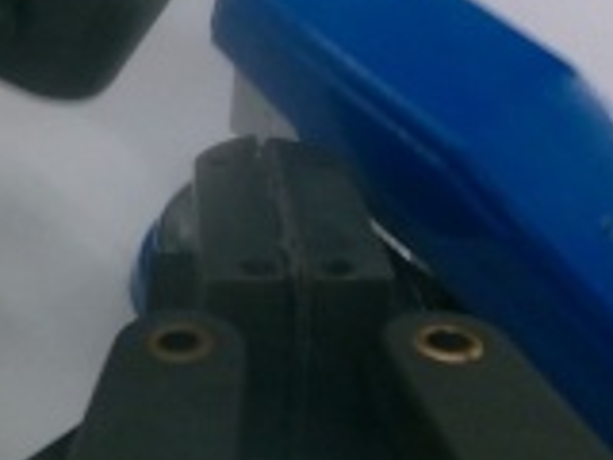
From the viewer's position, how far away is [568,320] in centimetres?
9.3

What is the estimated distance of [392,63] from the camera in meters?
0.101

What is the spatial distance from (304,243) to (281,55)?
0.128ft

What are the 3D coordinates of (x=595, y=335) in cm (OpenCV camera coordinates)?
(2.9, 1.1, 9.2)

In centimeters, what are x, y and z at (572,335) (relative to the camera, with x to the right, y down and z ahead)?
(2.8, 1.1, 9.4)

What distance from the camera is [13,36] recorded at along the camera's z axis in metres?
0.105

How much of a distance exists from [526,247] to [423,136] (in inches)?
0.64

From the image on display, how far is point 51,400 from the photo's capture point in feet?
0.431

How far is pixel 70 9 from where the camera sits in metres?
0.103

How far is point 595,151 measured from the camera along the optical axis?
0.328 ft

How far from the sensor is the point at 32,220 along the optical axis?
0.502ft

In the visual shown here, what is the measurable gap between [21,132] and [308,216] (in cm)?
10.7

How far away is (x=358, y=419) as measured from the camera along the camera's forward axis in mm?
74

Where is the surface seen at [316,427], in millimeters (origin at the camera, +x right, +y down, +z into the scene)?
(0, 17, 73)

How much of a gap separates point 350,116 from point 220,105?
0.079 meters

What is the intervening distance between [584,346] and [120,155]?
0.102 metres

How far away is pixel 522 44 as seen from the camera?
0.343ft
